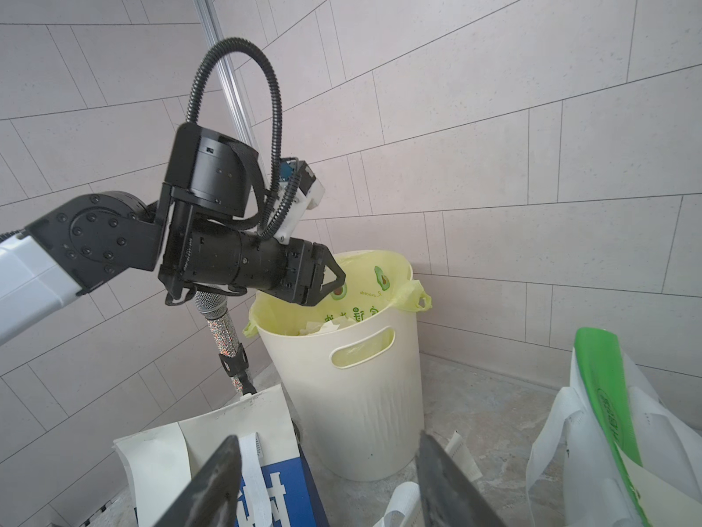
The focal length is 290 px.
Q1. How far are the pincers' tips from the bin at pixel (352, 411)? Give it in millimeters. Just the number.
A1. 352

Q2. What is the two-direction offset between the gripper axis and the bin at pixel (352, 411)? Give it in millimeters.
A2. right: 33 / down: 257

